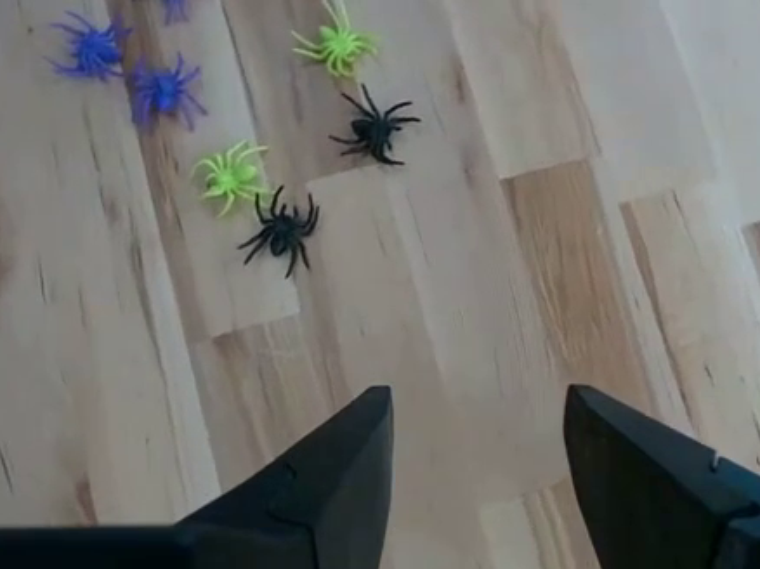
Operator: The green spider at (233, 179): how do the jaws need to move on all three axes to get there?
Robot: left by 9 cm, then up by 3 cm, then forward by 13 cm
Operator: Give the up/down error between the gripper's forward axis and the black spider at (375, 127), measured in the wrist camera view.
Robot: up by 5 cm
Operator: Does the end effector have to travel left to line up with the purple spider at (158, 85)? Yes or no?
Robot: yes
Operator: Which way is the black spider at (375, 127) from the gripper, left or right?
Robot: left
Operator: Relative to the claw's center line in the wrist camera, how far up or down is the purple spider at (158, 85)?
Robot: up by 6 cm
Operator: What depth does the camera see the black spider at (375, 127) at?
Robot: around 22 cm
